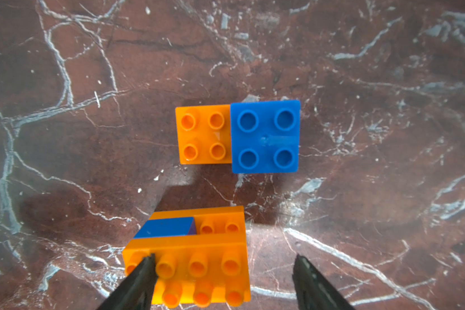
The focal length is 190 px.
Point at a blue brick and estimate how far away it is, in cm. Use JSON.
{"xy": [172, 226], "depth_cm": 11.2}
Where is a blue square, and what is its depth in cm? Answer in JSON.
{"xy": [264, 127], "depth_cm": 8.8}
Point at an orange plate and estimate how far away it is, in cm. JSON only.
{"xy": [202, 267], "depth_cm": 9.4}
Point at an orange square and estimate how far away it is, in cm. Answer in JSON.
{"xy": [204, 142], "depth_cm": 11.0}
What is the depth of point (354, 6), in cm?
10.0
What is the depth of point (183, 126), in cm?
10.5
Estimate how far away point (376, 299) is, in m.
0.137
